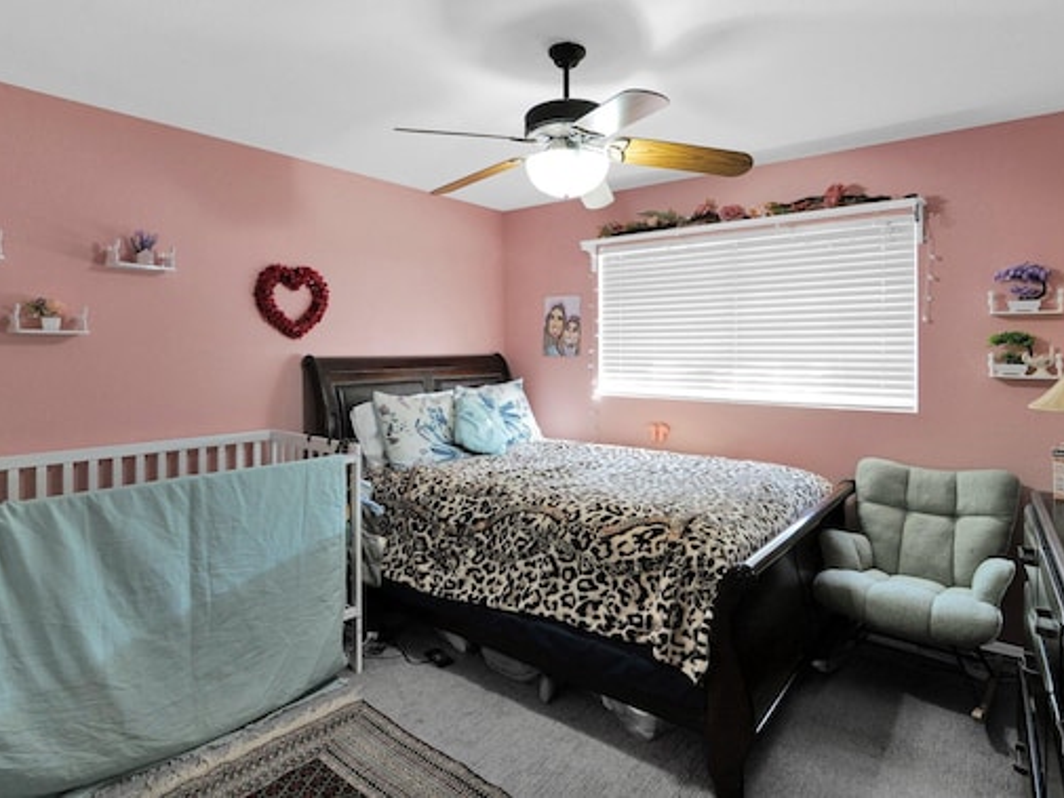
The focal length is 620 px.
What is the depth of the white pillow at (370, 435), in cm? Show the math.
Edges: (359, 404), (378, 468)
True size ~ 36.5 cm
Size in pixels = sqrt((378 - 359)**2 + (468 - 404)**2) = 67 px
Depth = focal length * true size / size in pixels = 620 * 36.5 / 67 = 337.8 cm
